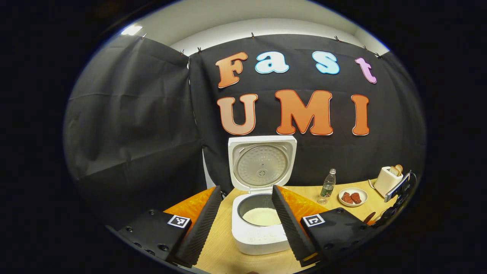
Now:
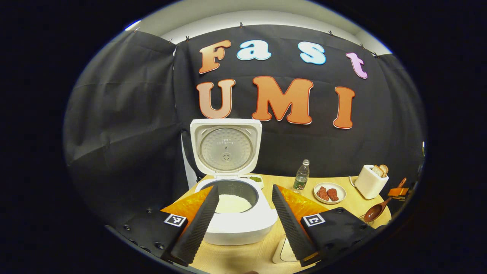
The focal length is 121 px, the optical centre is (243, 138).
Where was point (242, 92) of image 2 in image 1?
[265, 107]
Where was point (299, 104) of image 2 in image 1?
[321, 116]
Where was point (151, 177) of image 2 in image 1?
[174, 193]
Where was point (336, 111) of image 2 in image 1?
[354, 119]
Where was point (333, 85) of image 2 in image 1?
[349, 94]
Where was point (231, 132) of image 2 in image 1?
[268, 149]
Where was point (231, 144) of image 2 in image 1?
[268, 160]
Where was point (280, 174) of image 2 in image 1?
[308, 184]
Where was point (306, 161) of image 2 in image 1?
[333, 170]
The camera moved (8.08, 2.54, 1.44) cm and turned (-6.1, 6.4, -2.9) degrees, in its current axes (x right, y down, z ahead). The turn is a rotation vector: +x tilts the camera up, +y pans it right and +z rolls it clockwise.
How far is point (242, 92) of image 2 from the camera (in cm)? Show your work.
Match in image 1: (265, 107)
Lens distortion: too large to triangulate
Estimated depth ~ 73.6 cm
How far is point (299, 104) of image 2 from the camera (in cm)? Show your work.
Match in image 1: (321, 116)
Lens distortion: too large to triangulate
Estimated depth ~ 62.8 cm
